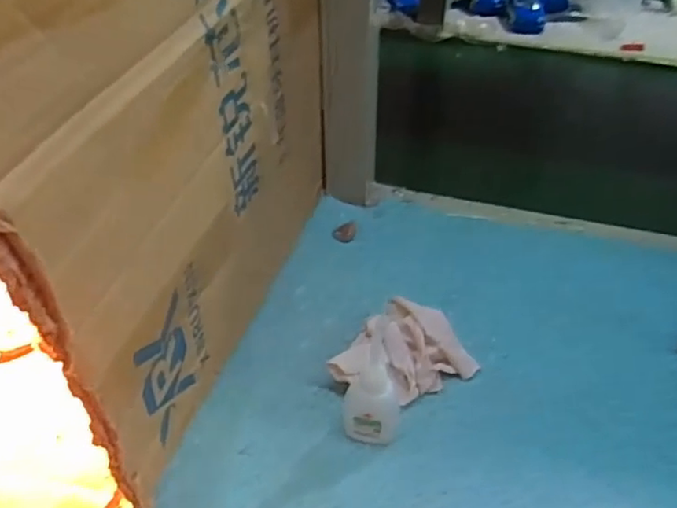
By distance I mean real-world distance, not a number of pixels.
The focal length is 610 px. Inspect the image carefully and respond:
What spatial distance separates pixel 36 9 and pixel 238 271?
0.23 meters

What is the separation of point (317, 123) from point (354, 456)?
0.28m

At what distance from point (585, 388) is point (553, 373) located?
2.4 centimetres

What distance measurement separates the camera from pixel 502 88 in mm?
914

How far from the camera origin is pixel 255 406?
1.343ft

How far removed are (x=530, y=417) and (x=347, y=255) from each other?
0.21m

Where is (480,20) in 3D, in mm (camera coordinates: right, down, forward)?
(201, -327, 868)

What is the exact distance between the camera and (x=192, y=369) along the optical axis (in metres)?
0.39

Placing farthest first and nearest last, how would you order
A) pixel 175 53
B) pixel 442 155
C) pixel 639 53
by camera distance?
1. pixel 442 155
2. pixel 639 53
3. pixel 175 53

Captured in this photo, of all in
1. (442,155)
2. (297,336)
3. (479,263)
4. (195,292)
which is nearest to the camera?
(195,292)

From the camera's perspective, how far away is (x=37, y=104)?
222 mm

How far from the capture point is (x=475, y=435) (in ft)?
1.29

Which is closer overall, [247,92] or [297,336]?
[247,92]

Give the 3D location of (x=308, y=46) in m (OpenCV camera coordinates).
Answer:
(-0.021, -0.156, 0.472)

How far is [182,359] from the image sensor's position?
0.37 metres

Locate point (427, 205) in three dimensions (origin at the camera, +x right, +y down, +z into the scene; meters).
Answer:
(0.086, -0.046, 0.584)

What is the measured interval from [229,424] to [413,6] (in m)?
0.71

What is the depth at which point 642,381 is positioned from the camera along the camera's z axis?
42.2 centimetres

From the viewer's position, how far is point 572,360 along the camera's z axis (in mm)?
441

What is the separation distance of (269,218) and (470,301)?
6.76 inches

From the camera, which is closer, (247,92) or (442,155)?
(247,92)

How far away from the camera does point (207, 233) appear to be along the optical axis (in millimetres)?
364

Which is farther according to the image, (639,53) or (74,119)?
(639,53)
